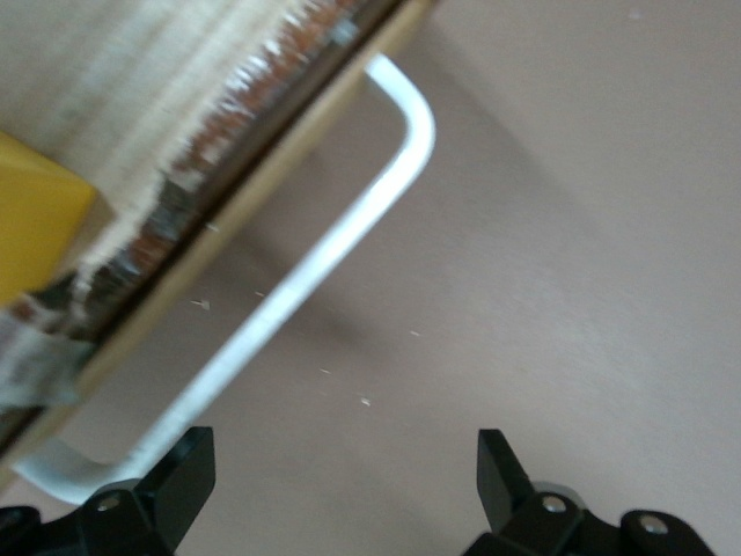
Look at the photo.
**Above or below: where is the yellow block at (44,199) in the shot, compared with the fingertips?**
Above

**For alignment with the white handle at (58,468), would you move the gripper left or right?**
Left

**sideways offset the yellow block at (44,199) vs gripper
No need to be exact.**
Left 9cm

